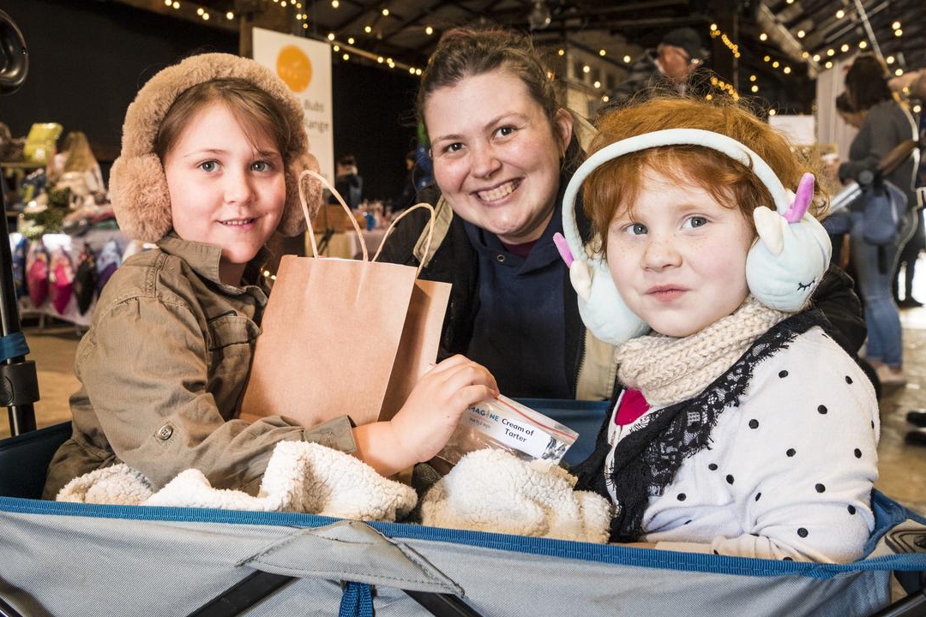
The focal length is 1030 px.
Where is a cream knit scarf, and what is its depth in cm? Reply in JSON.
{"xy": [693, 355], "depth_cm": 108.7}
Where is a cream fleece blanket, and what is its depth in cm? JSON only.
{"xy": [377, 499], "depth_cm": 106.4}
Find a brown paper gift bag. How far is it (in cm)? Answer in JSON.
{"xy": [343, 336], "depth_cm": 123.3}
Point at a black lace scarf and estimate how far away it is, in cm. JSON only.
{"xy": [677, 434], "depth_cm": 110.5}
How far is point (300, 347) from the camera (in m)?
1.253
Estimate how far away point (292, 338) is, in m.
1.258
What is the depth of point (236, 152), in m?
1.360
